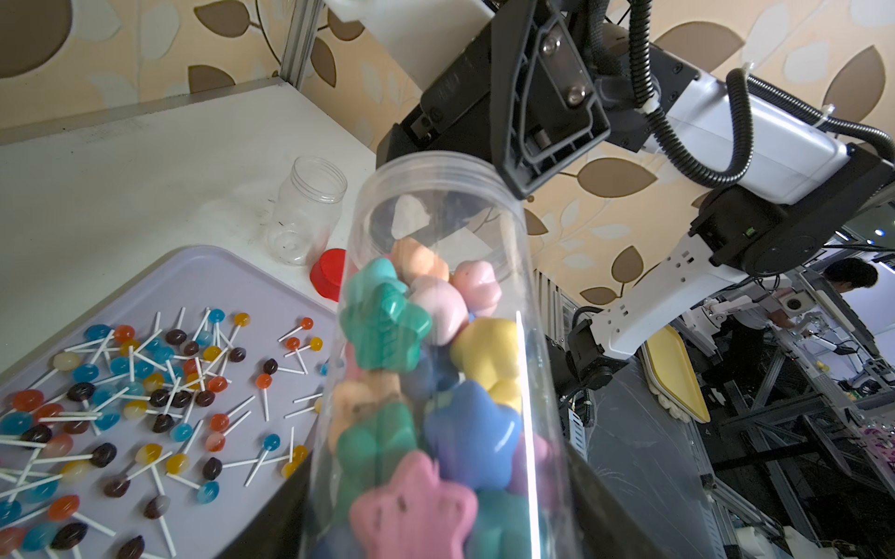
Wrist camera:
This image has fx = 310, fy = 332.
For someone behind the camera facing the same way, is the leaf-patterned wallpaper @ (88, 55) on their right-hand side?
No.
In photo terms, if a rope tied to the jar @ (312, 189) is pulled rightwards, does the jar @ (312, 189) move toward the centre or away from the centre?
Toward the centre.
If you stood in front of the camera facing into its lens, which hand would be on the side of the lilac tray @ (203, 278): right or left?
Right.
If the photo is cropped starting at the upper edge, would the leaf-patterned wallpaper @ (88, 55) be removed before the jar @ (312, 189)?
Yes.
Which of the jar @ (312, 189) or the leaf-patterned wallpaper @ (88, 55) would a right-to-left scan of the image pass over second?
The leaf-patterned wallpaper.
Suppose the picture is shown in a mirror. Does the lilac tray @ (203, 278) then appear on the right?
Yes.
